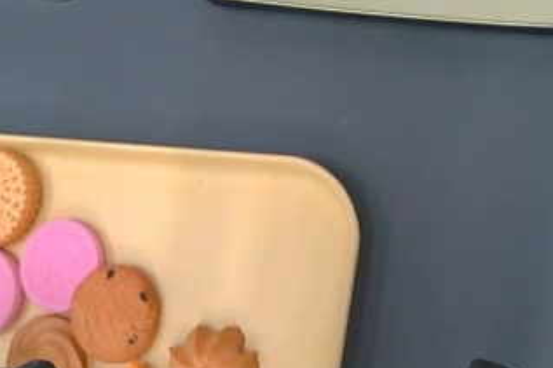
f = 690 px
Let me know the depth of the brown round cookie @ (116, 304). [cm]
~30.2 cm.
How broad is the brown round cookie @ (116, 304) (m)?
~0.041 m.
